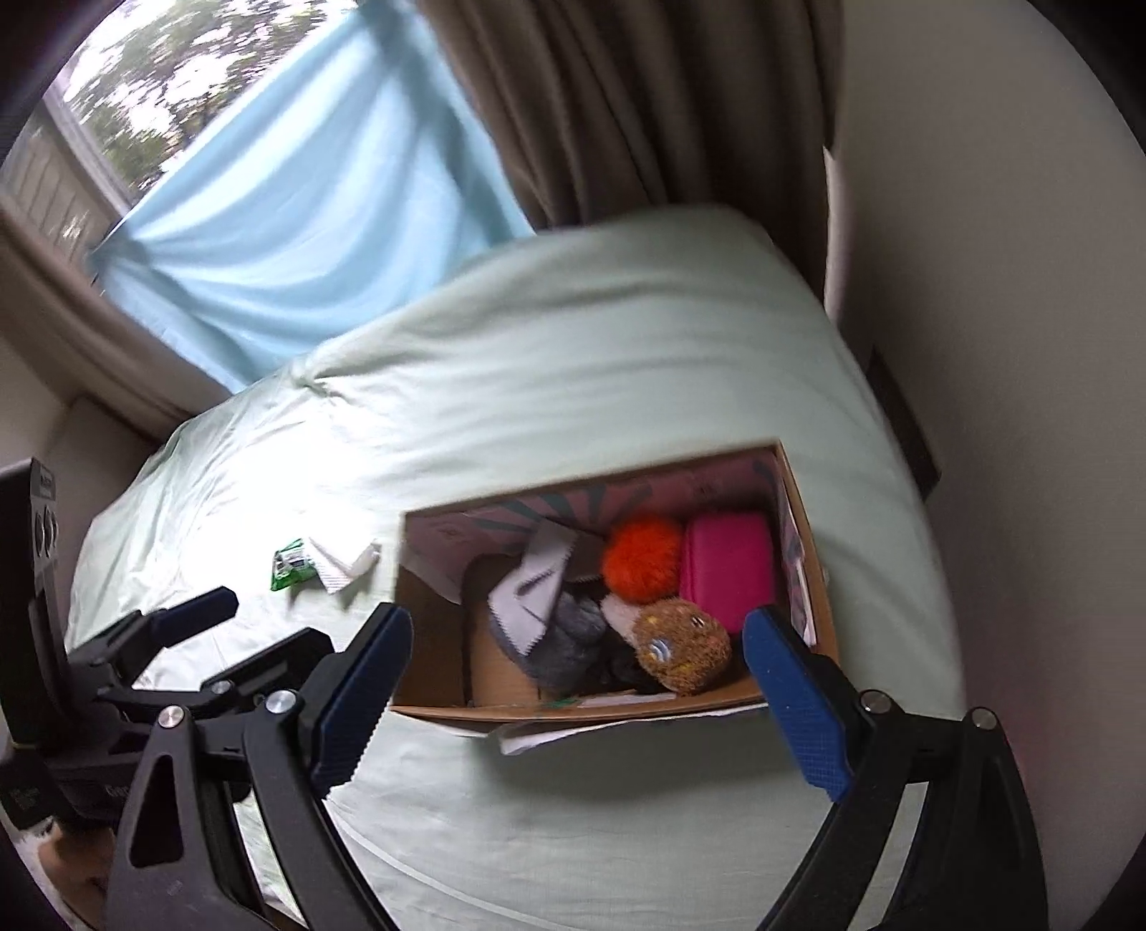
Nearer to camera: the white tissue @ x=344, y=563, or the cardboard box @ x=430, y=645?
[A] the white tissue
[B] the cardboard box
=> [B]
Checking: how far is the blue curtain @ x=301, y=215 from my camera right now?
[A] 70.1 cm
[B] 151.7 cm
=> [A]
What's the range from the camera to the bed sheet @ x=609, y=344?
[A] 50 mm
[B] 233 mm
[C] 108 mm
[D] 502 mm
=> [D]
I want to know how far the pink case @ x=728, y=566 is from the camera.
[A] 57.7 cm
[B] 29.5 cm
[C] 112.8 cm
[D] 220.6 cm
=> [B]
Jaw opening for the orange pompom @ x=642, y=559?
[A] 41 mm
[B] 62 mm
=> [B]
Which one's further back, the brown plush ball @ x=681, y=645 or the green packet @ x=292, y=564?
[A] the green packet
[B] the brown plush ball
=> [A]
